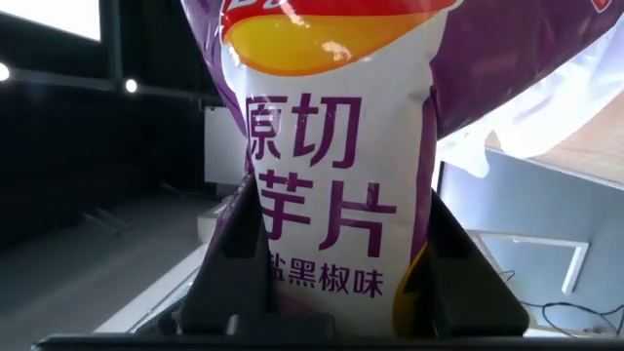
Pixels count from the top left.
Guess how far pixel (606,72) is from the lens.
Approximately 261 mm.
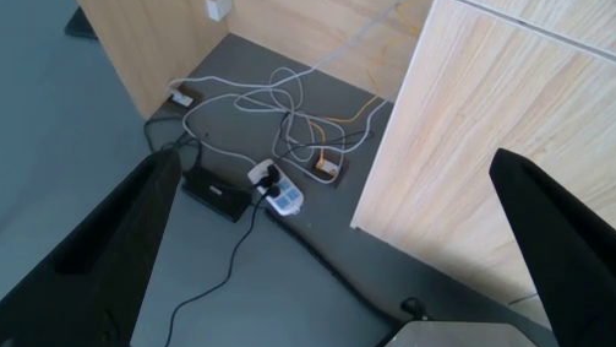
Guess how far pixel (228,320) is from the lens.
Approximately 973 mm.
